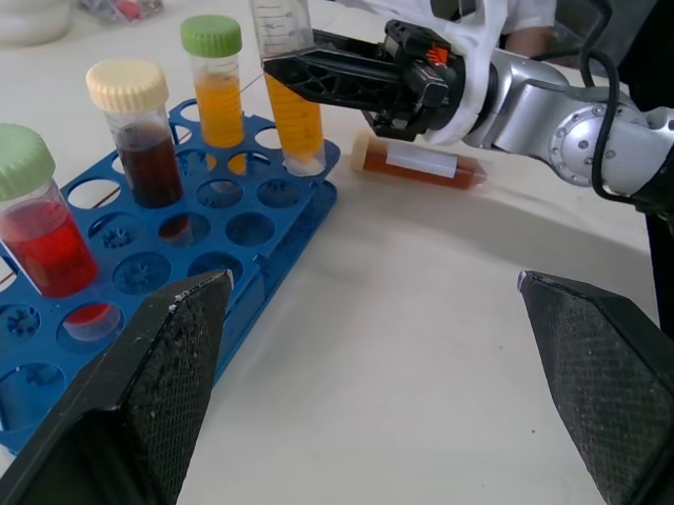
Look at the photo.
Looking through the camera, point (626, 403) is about 6 centimeters away.
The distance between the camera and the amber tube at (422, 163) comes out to 33 centimeters.
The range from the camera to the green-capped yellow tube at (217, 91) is 25 centimeters.
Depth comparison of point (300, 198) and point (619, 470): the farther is point (300, 198).
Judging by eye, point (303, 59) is 21 centimeters from the camera.
